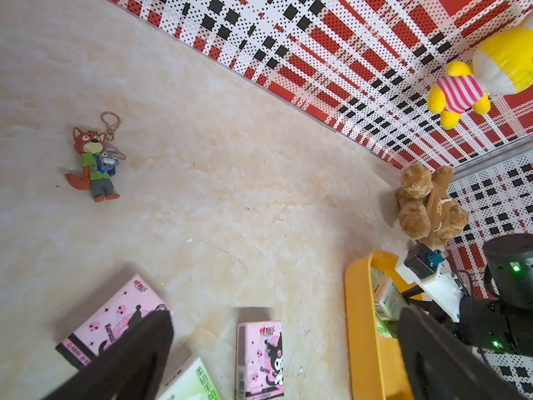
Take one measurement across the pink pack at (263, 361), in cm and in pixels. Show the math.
Real size ≈ 5.6 cm
Edge pixels: (236, 363), (282, 361)
Size in the image = √((282 − 236)² + (363 − 361)²) = 46 px
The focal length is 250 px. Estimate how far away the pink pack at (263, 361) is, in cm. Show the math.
Distance from the camera = focal length × real size / size in the image = 250 × 5.6 / 46 = 30.4 cm
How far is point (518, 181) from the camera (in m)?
0.742
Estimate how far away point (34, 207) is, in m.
0.234
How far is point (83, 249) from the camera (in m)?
0.244
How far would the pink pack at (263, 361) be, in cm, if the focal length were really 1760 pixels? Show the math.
Distance from the camera = focal length × real size / size in the image = 1760 × 5.6 / 46 = 214.3 cm
